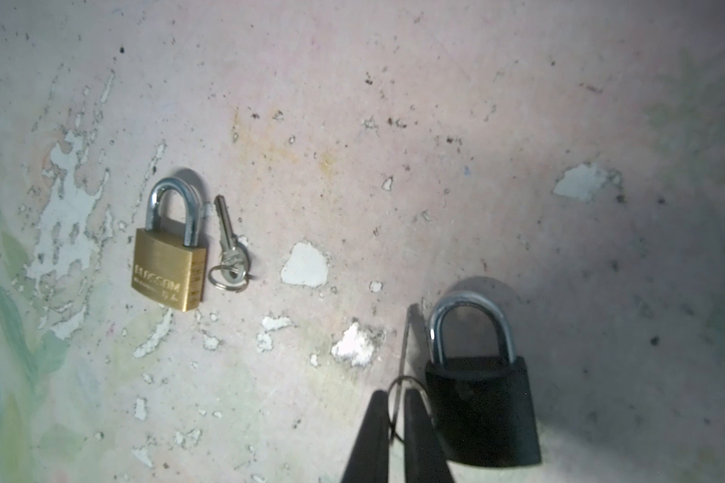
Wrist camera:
**Question:** If the camera image were flipped horizontally, on which side of the black padlock near [477, 389] would the small brass padlock near [168, 259] appear, right or left?
A) right
B) left
**Answer:** A

**Question:** Loading items starting from the right side of the image, is the black padlock near [477, 389] loaded before or after the small brass padlock near [168, 259]?
A) after
B) before
**Answer:** B

